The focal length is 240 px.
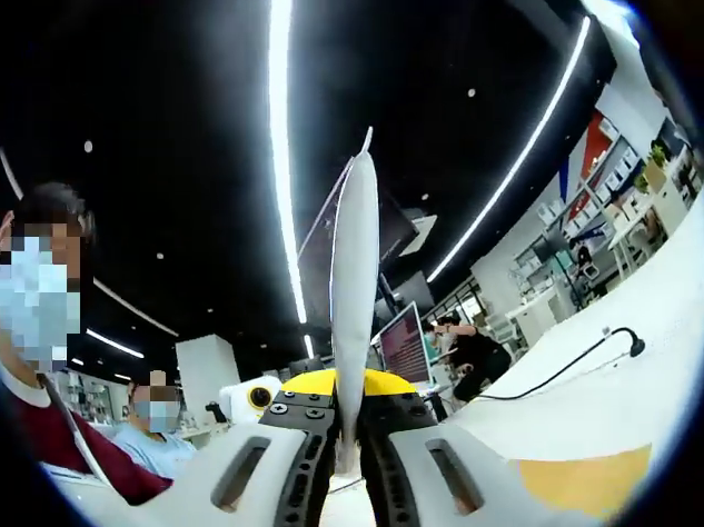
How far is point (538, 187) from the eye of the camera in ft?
12.496

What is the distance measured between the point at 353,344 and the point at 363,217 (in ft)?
0.125

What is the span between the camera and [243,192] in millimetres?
2190

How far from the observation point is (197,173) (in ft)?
5.903

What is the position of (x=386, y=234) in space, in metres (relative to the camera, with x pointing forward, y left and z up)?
(0.671, -0.100, 0.085)

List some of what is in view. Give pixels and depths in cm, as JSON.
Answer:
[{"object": "toothpaste", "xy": [353, 308], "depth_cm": 6.7}]

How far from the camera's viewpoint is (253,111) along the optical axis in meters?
1.567

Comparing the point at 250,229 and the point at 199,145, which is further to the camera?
the point at 250,229

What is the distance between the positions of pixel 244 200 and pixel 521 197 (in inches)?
201.02

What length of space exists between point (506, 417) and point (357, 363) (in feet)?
1.647

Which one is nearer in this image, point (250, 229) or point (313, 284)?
point (313, 284)

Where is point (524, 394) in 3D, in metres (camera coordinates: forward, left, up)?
(0.366, -0.395, -0.299)

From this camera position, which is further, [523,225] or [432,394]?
[523,225]

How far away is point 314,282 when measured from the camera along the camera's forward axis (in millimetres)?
1002

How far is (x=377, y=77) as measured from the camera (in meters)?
1.617

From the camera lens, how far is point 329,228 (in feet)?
2.866

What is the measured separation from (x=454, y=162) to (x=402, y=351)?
2.862 metres

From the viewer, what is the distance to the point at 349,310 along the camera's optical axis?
0.067 meters
